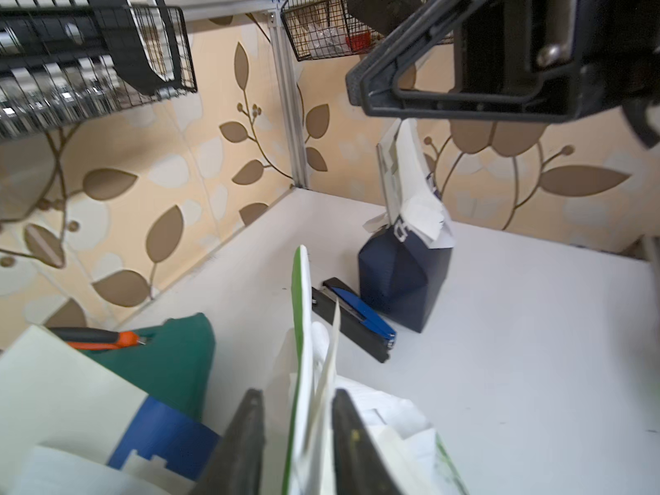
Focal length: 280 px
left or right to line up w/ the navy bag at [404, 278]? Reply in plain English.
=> Aligning the TCP with the navy bag at [404, 278] requires a shift to the right.
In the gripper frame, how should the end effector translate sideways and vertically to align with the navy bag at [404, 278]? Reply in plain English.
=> To line the gripper up with the navy bag at [404, 278] in its own frame, it should move 133 mm to the right and 101 mm down.
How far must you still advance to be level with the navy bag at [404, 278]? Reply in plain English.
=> For the fingertips to be even with the navy bag at [404, 278], the arm must advance 230 mm.
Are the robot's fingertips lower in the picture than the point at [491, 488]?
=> No.
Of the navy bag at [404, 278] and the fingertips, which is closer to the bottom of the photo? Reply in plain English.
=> The fingertips are closer to the bottom edge than the navy bag at [404, 278].
